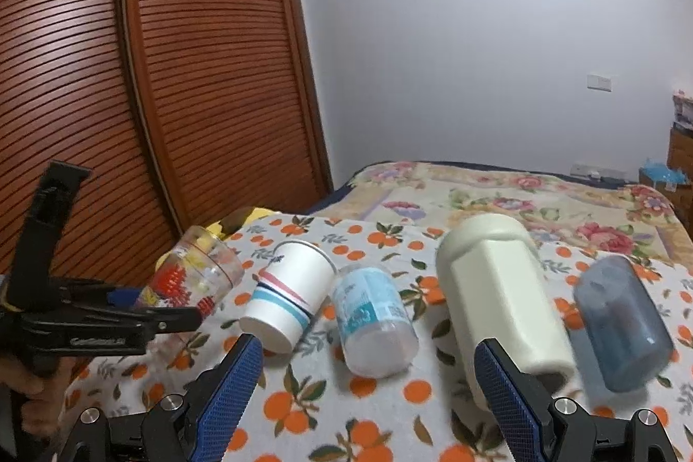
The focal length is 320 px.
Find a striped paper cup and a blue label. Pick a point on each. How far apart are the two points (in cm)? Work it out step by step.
Striped paper cup: at (289, 293), depth ~ 24.9 cm
Blue label: at (374, 319), depth ~ 21.0 cm
Difference across the image ~ 6.9 cm
Depth difference = 24.9 - 21.0 = 3.9 cm
Total distance = sqrt(difference across the image**2 + depth difference**2) = sqrt(6.9**2 + 3.9**2) = 7.9 cm
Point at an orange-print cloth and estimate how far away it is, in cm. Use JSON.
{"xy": [377, 453], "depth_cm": 17.8}
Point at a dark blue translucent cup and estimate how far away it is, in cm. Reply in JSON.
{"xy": [624, 324], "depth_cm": 16.6}
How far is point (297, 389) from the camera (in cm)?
22.7
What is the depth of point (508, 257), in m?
0.207
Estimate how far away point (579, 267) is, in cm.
30.2
